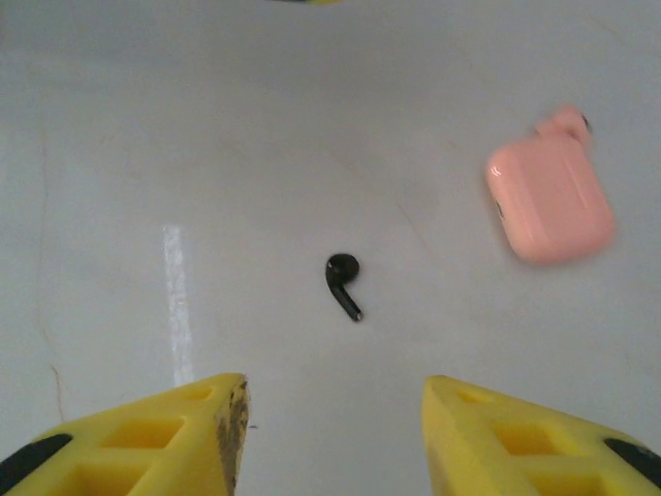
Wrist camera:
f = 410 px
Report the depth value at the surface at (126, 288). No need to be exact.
206mm
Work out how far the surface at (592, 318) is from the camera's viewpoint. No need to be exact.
183mm
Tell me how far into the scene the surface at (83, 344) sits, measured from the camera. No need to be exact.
201mm
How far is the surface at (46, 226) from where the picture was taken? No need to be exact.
219mm
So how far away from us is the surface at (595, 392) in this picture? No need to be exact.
175mm
